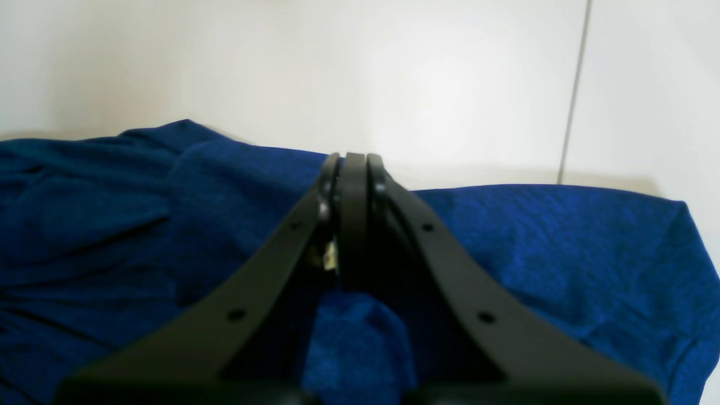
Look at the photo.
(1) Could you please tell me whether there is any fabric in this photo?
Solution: Yes, there is fabric in the photo.
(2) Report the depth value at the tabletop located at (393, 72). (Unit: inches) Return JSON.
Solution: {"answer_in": 6.1}
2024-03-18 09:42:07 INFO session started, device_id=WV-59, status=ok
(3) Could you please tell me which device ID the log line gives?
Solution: WV-59
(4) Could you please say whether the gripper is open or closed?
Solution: It looks closed.
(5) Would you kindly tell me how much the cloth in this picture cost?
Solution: I'm sorry, but I can't tell the cloth's price from a photo.
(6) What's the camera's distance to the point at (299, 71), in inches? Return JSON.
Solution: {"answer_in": 6.4}
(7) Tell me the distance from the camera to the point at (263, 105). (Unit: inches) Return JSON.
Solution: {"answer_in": 6.6}
